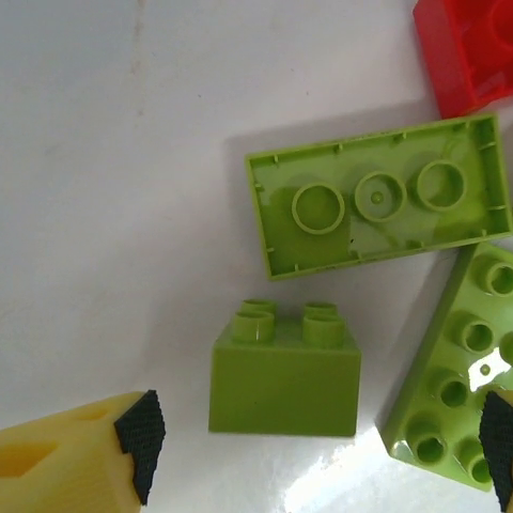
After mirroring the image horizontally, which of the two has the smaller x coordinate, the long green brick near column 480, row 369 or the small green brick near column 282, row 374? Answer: the long green brick
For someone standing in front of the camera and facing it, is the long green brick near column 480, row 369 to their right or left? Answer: left
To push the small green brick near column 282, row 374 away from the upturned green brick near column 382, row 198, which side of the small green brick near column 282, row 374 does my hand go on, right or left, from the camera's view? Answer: right
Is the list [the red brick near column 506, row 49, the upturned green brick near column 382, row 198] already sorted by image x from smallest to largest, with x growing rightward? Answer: no
